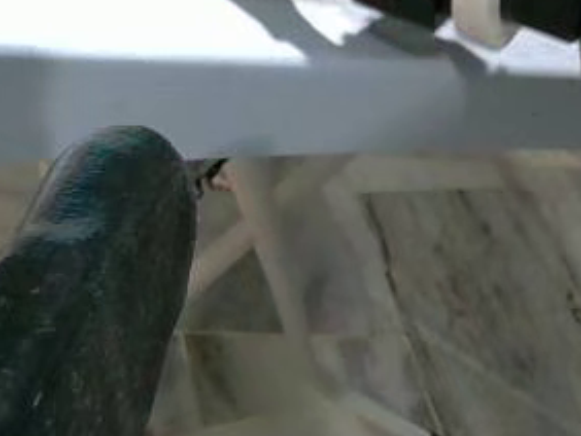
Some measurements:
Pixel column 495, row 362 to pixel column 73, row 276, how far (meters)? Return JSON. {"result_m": 1.076}
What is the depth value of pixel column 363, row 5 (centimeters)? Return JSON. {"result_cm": 24.7}
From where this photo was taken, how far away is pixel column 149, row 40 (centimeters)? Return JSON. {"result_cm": 22.4}
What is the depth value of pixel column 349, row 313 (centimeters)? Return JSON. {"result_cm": 107.1}
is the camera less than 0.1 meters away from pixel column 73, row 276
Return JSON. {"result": true}
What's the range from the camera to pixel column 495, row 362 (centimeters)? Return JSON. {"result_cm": 109.1}
